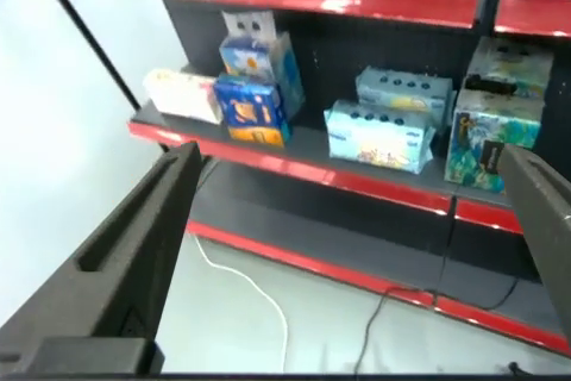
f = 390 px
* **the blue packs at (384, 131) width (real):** 0.103 m
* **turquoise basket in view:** NO
